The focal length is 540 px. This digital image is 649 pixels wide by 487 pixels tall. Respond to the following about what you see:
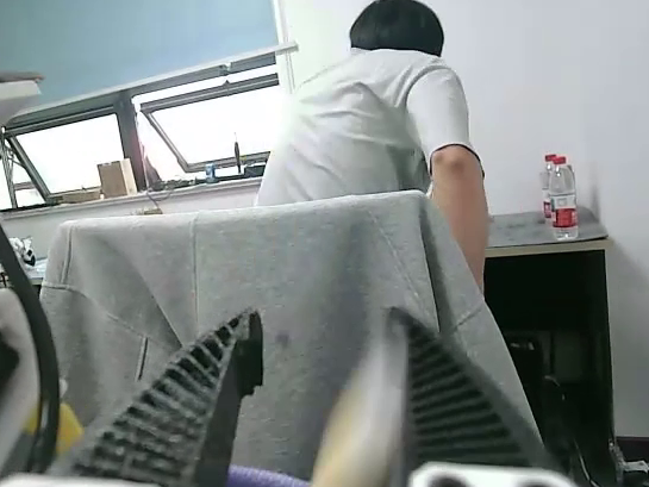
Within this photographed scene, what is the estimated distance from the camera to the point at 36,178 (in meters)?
3.05

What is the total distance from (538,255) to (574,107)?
1.472 feet

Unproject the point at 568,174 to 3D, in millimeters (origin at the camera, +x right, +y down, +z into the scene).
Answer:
(639, -182, 1439)

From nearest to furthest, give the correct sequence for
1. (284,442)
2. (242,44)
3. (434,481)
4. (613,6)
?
(434,481) → (284,442) → (613,6) → (242,44)

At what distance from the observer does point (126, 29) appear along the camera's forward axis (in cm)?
248.1

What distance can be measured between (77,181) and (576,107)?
2.48 m

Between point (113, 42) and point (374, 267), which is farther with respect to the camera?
point (113, 42)

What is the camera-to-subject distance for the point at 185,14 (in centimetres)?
233.9

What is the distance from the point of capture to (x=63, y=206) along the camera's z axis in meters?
2.86

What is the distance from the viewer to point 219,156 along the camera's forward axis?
2555 millimetres

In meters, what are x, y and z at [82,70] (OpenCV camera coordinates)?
(-1.208, -0.864, 2.649)

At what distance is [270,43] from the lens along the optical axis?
2.20m

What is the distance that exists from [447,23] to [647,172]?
760mm

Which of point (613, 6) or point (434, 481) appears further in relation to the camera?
point (613, 6)

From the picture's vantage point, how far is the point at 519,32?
1652 millimetres

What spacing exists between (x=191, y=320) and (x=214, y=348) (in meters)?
0.51

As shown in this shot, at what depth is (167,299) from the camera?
60.9 cm

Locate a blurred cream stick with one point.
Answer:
(351,439)
